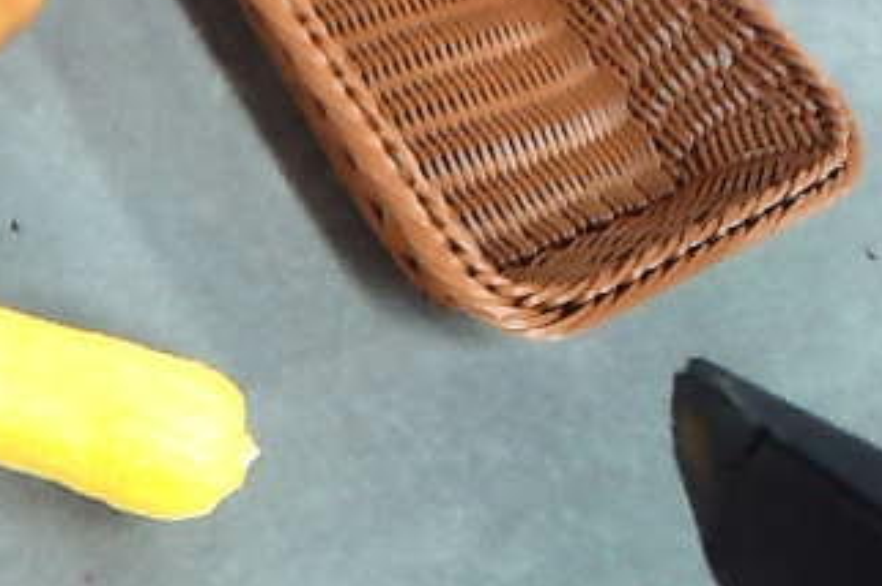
> How far should the end effector advance along its axis to be level with the yellow vegetable near [23, 395]? (Unit: inches) Just the number.
6.5
> Find the left/right offset of the yellow vegetable near [23, 395] relative to the tips of the gripper. (Unit: inches)
2.4 to the left
